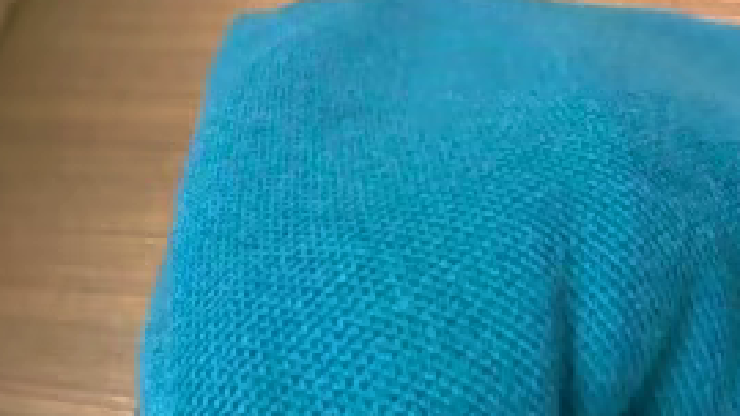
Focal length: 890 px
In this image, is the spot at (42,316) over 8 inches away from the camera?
Yes
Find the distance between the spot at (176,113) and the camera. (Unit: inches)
17.0 inches
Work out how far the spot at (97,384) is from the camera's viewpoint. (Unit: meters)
0.375 meters
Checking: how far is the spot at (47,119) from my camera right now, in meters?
0.448 meters
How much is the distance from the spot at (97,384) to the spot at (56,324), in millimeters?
37 millimeters
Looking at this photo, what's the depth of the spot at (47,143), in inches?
17.3 inches
